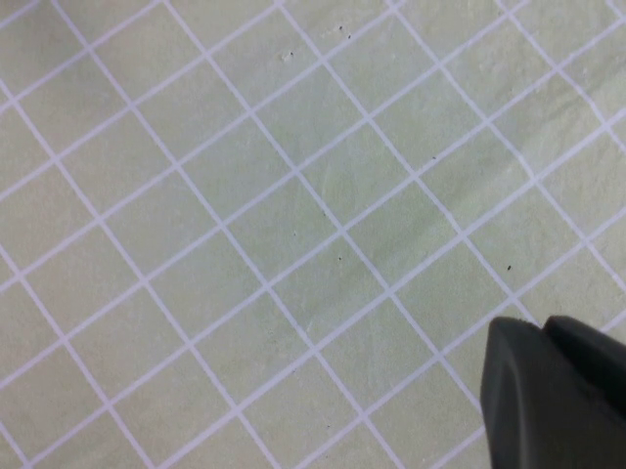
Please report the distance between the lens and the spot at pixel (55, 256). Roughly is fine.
311 mm
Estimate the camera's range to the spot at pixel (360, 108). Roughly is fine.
323 mm
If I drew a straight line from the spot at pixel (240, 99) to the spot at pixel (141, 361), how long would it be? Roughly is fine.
148 mm
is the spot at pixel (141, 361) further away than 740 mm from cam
no
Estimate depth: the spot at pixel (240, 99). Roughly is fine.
323 mm
